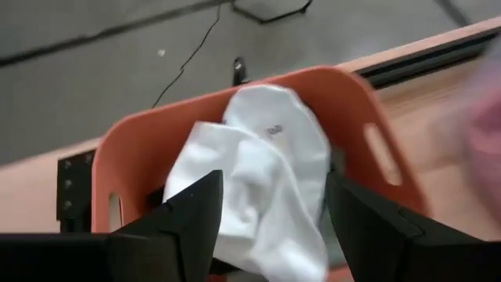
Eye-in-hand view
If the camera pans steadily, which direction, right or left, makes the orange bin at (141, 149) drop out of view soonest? Right.
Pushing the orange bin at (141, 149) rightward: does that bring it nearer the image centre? Yes.
